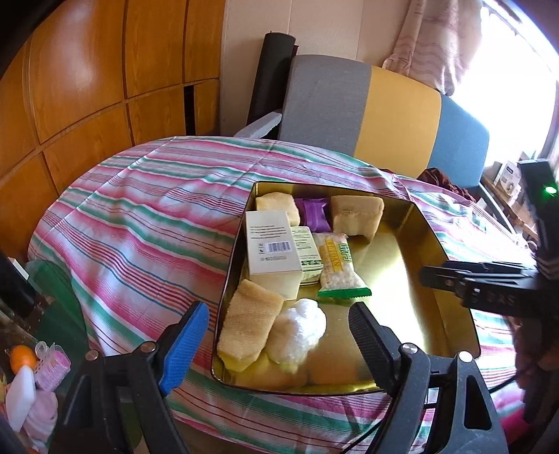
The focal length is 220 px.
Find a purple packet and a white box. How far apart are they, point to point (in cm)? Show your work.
Purple packet: at (314, 215), depth ≈ 29.3 cm
White box: at (271, 244), depth ≈ 21.7 cm
Gap in the image plane ≈ 7.1 cm
Depth gap = 29.3 - 21.7 = 7.6 cm
Straight-line distance = √(gap in the image plane² + depth gap²) = √(7.1² + 7.6²) = 10.4 cm
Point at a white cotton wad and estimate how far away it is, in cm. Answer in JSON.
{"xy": [297, 328], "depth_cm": 16.6}
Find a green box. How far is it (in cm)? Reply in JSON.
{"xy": [307, 255], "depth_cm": 23.7}
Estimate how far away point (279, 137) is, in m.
0.967
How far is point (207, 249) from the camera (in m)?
0.276
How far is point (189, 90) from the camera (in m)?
0.824
